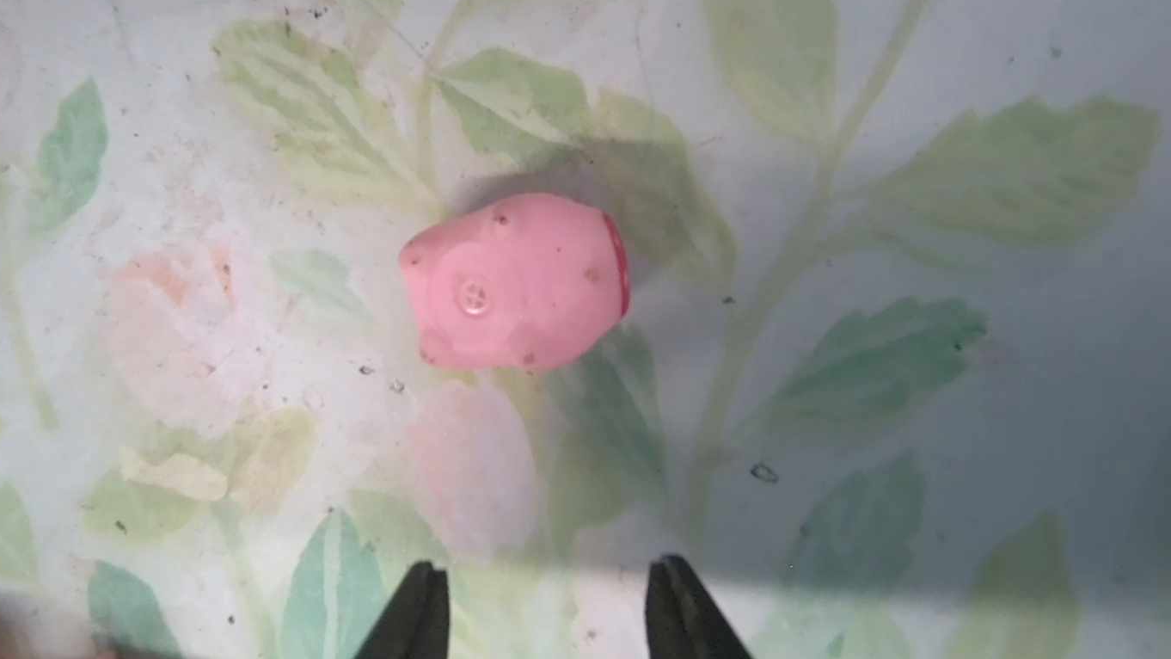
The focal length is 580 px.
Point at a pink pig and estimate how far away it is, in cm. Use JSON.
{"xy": [516, 278], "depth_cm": 10.3}
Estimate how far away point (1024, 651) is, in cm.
12.1
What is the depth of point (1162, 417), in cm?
11.6
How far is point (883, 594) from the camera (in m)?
0.124
